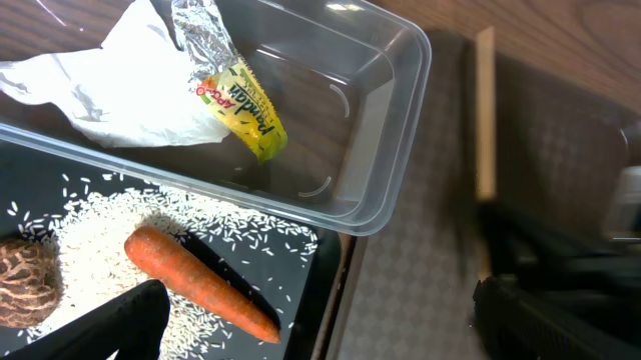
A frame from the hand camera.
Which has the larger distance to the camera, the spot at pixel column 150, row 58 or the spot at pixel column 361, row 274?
The spot at pixel column 361, row 274.
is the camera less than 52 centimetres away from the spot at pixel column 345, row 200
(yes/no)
Yes.
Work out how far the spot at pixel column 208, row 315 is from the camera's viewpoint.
25.1 centimetres.
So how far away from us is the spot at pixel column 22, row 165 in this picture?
22.8 centimetres.
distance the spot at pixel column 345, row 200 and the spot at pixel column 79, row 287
20.0 centimetres.
